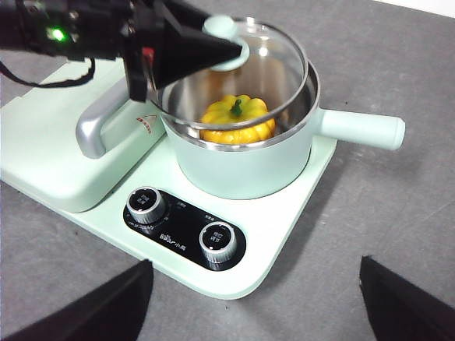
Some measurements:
Operator: Which side of the fingers is the steamer at column 250, row 167 on, and how far over? Tell me briefly.
Robot: Looks like 0.5 cm left.
Operator: Along the line the hand is pointing, how far ahead of the fingertips does the steamer at column 250, row 167 lie? Tell me briefly.
Robot: Roughly 20.0 cm.
Operator: Looking at the wrist feed, should the fingers be moved up or down to point at the lid at column 256, row 65? Tell me briefly.
Robot: Direction: up.
Operator: The lid at column 256, row 65 — how far ahead of the fingertips along the approach axis? Tell me briefly.
Robot: 29.1 cm in the pointing direction.
